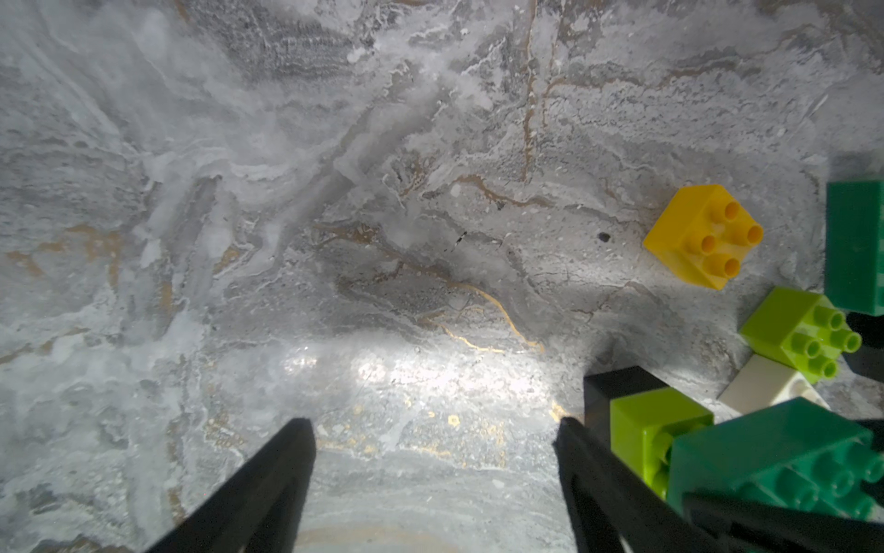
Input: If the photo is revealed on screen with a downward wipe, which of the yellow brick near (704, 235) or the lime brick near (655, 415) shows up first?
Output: the yellow brick
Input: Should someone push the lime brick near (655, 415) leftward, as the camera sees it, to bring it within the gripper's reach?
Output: yes
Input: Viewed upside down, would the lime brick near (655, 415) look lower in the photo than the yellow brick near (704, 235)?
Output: no
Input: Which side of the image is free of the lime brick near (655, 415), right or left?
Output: left
